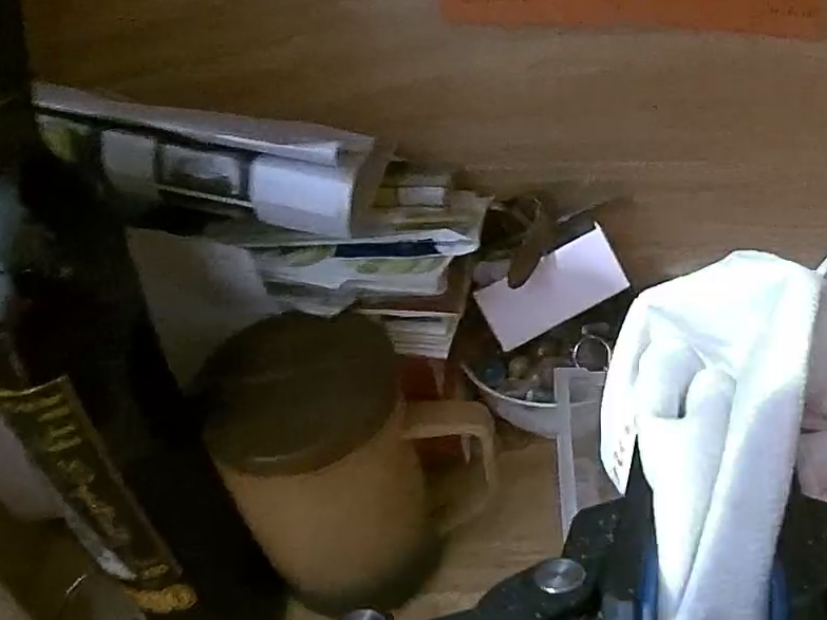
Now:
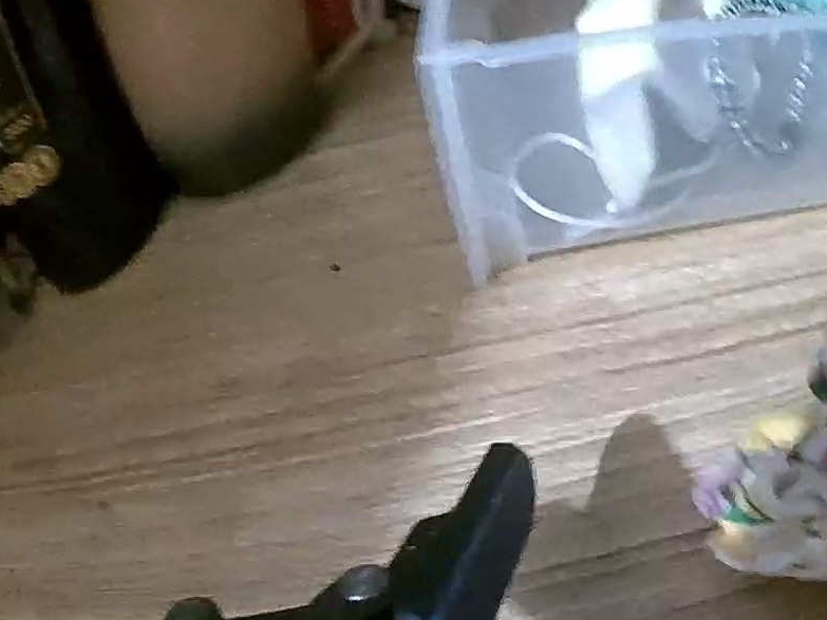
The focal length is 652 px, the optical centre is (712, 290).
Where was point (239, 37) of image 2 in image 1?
[367, 523]
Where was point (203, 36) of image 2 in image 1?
[333, 523]
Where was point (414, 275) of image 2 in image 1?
out of view
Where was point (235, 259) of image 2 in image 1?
out of view
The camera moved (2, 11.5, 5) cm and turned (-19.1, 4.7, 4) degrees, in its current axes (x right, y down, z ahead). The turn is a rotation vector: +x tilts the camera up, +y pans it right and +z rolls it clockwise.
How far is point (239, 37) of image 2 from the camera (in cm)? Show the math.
In image 1: (367, 523)
Lens distortion: too large to triangulate
Depth by eye ~ 17.1 cm
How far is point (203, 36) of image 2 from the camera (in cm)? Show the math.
In image 1: (333, 523)
Lens distortion: too large to triangulate
Depth by eye ~ 15.9 cm
